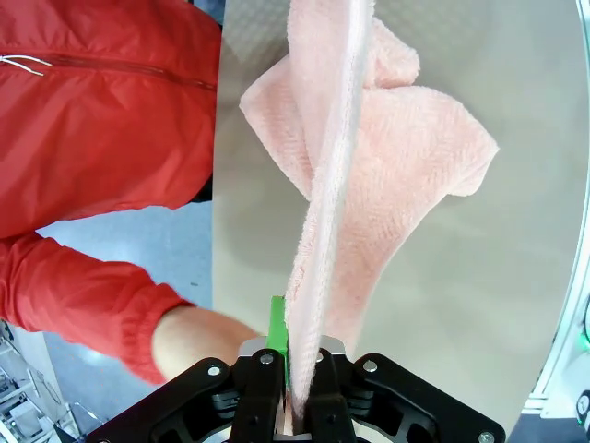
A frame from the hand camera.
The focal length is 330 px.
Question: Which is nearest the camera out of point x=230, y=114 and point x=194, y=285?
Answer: point x=230, y=114

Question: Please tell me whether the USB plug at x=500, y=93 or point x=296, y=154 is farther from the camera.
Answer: can't see any USB plug

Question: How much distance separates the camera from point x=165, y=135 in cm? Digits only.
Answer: 43.6

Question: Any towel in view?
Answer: yep

